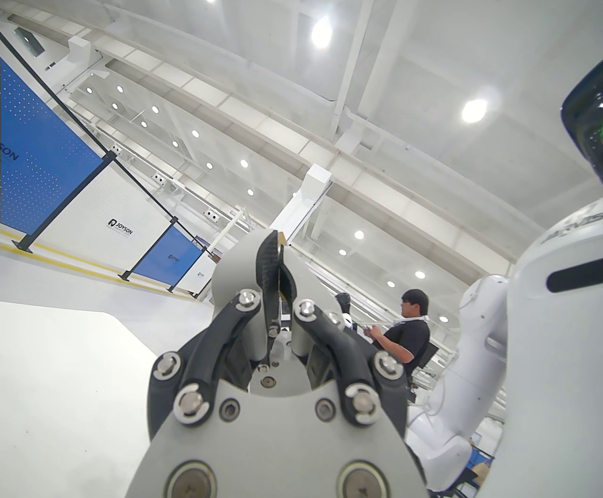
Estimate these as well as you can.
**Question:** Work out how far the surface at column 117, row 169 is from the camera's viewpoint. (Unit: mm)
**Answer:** I'd estimate 2200 mm.

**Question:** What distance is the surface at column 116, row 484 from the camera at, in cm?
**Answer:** That's 24.6 cm.

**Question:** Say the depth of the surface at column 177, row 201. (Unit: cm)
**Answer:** I'd estimate 653.9 cm.

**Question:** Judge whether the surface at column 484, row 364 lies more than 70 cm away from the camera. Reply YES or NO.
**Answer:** NO

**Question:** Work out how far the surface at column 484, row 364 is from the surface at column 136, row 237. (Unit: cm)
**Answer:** Just about 352.4 cm.

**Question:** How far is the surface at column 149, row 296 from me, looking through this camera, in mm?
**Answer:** About 3207 mm.

